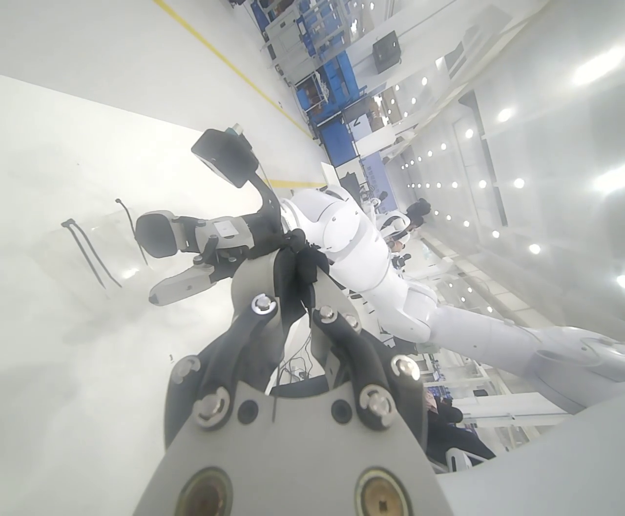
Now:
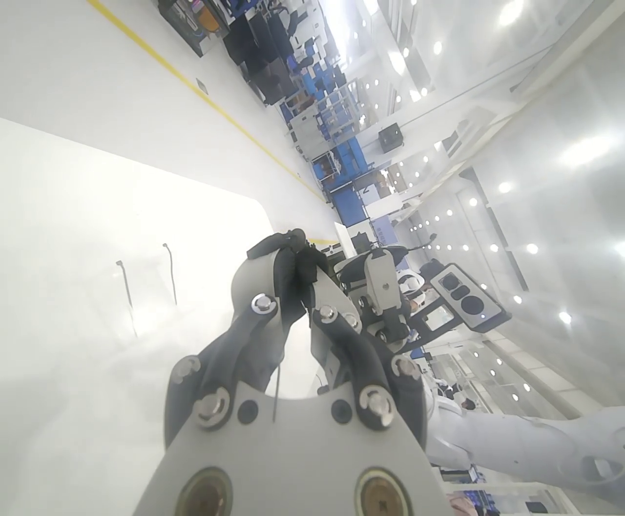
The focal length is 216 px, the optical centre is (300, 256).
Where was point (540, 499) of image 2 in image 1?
[484, 387]
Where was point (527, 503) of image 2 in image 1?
[474, 391]
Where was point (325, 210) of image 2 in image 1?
[312, 148]
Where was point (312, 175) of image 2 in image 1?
[296, 104]
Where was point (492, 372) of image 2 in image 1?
[462, 299]
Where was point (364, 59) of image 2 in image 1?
out of view
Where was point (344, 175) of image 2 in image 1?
[333, 104]
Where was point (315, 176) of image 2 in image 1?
[299, 105]
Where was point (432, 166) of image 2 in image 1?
[430, 90]
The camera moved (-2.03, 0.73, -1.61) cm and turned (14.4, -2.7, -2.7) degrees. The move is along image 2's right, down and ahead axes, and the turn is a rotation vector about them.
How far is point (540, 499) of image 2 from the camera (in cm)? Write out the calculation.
In image 1: (484, 387)
Lens distortion: small
Corrected for the turn = (484, 387) rotated by (-14.4, 2.7, 2.7) degrees = (540, 499)
Shift in x = 540 − 540 = 0 px, too small to triangulate
Depth ≈ 363.0 cm
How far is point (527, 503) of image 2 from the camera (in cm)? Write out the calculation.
In image 1: (474, 391)
Lens distortion: small
Corrected for the turn = (474, 391) rotated by (-14.4, 2.7, 2.7) degrees = (528, 505)
Shift in y = 505 − 503 = 2 px, too small to triangulate
Depth ≈ 361.4 cm
